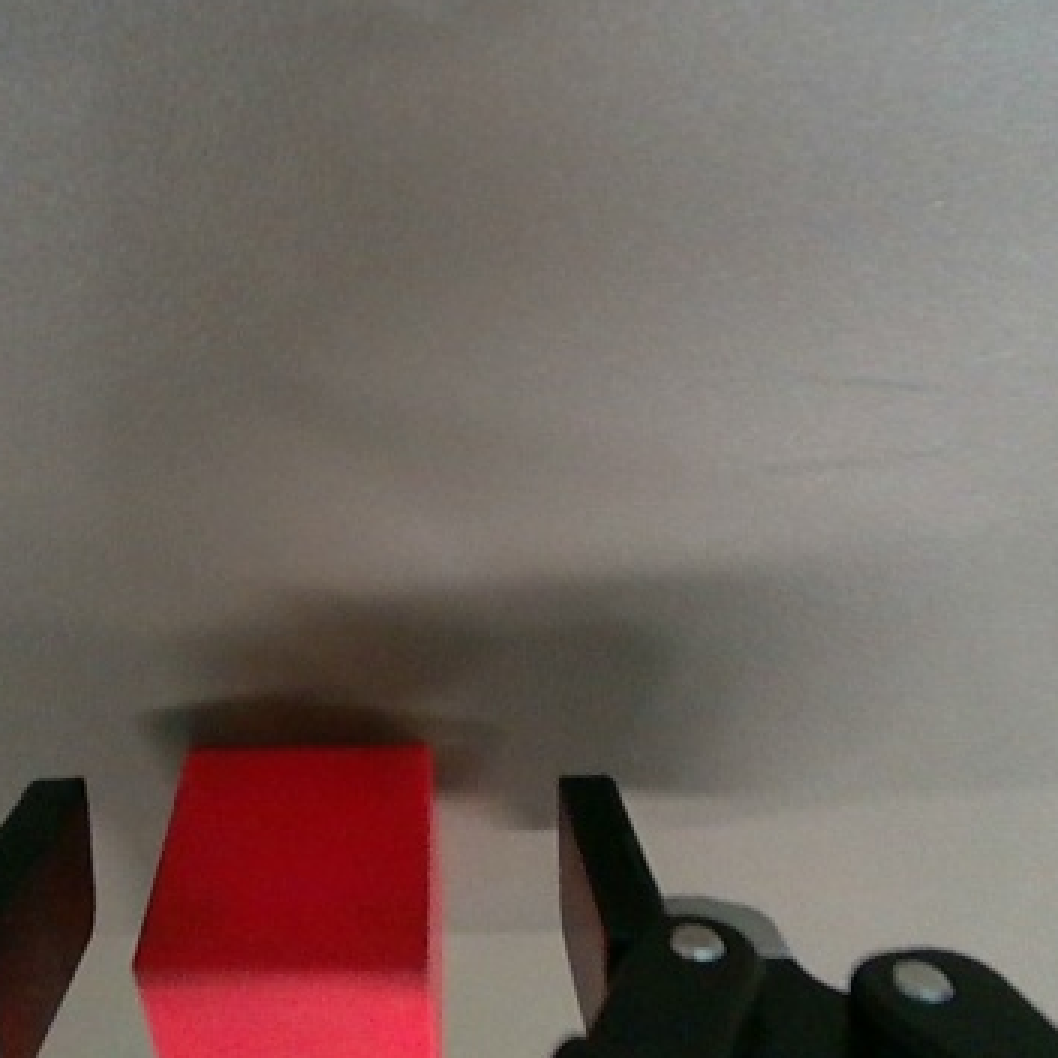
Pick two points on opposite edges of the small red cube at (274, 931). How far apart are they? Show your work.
Real size ≈ 3.5 cm
Edge pixels: (142, 931), (437, 931)
Size in pixels = 437 - 142 = 295 px
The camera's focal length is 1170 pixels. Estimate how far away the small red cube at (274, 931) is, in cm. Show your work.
Distance from the camera = focal length * real size / size in pixels = 1170 * 3.5 / 295 = 13.9 cm
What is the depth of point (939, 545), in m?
0.14
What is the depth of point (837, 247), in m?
0.12
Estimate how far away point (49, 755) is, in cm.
16.4
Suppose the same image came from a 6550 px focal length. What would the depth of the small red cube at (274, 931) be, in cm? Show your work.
Distance from the camera = focal length * real size / size in pixels = 6550 * 3.5 / 295 = 77.7 cm
